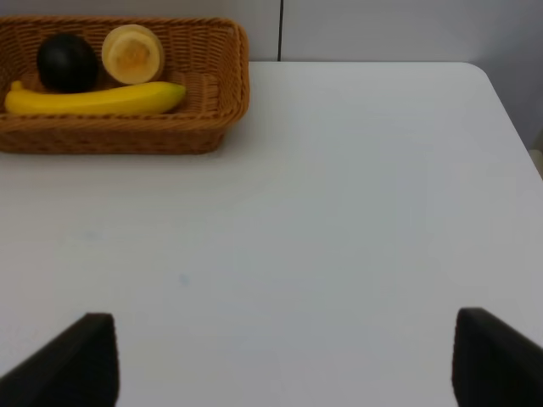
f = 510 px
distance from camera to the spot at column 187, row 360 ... 0.393m
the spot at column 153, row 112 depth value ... 0.550m
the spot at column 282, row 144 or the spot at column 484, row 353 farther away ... The spot at column 282, row 144
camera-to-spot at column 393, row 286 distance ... 0.441m
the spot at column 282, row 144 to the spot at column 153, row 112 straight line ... 0.142m
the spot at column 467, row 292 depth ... 0.439m
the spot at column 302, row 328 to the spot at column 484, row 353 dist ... 0.318m
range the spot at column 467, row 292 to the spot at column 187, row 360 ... 0.241m
